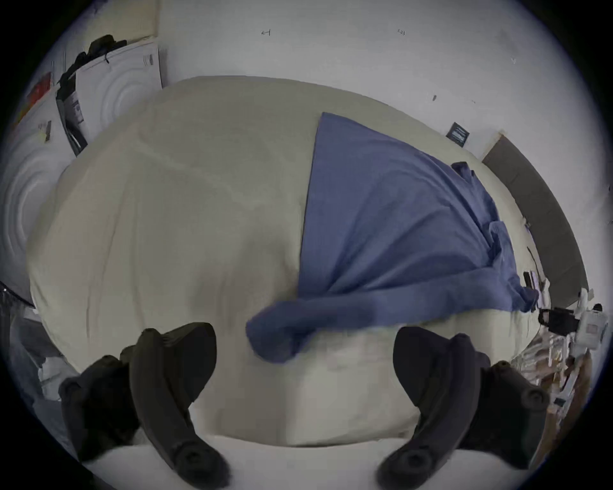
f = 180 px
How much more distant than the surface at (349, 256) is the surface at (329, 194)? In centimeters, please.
The range offset of the surface at (329, 194) beyond the surface at (349, 256) is 3.6 centimeters.

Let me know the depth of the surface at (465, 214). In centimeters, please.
Measured from the camera, the surface at (465, 214) is 28.9 centimeters away.

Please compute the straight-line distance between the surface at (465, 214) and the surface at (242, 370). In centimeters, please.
The Euclidean distance from the surface at (465, 214) to the surface at (242, 370) measures 46.1 centimeters.

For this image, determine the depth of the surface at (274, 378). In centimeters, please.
From the look of it, the surface at (274, 378) is 12.0 centimeters from the camera.

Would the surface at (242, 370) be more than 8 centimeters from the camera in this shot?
yes

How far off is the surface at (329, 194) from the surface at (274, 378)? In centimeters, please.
A straight line from the surface at (274, 378) to the surface at (329, 194) would be 21.0 centimeters long.

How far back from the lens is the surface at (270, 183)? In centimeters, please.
From where the picture was taken, the surface at (270, 183) is about 21.5 centimeters away.

